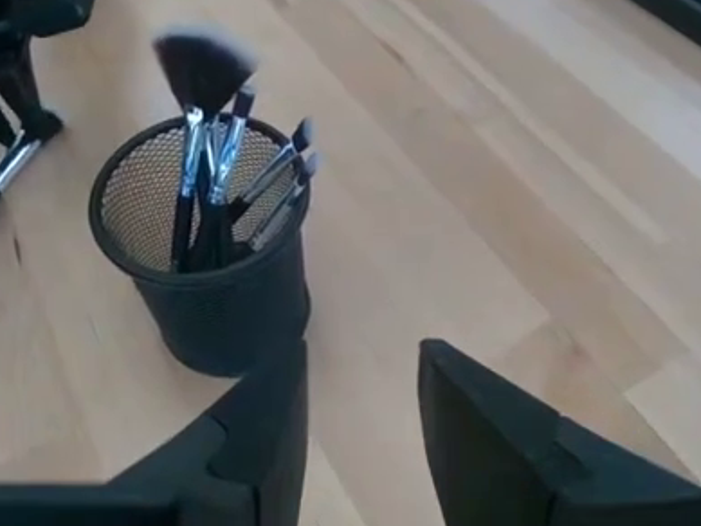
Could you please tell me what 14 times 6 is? 14 times 6 is 84.
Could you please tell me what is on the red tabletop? The tabletop is actually light wood.
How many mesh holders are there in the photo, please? Just one mesh holder.
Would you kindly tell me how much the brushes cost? I'm sorry, but I can't tell their price from the photo.
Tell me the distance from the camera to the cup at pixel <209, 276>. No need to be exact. 218 millimetres
